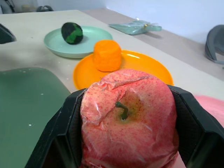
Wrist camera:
1. Is the apple at [129, 137] nearer than 100 millimeters to the camera or not? Yes or no?
yes
2. Tell me how far into the scene the point at [171, 82] sits, measured from the camera. Roughly is fine.
The distance from the camera to the point at [171, 82] is 271 millimeters.
3. What depth would a depth sensor at the camera report for the point at [158, 86]? Roughly is fine.
From the lens, the point at [158, 86] is about 73 millimeters away.
4. Need the farther of the point at [59, 79] and the point at [130, 125] from the camera.
Of the pair the point at [59, 79] and the point at [130, 125], the one farther out is the point at [59, 79].
